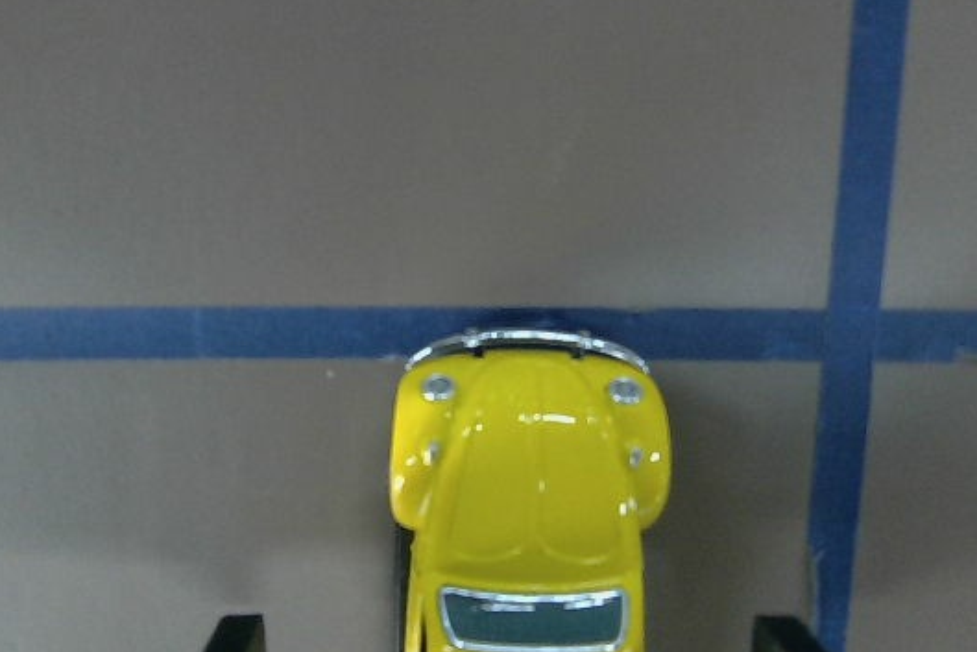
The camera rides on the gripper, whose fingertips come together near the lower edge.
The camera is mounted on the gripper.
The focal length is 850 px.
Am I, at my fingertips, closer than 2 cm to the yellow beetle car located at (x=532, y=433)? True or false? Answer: False.
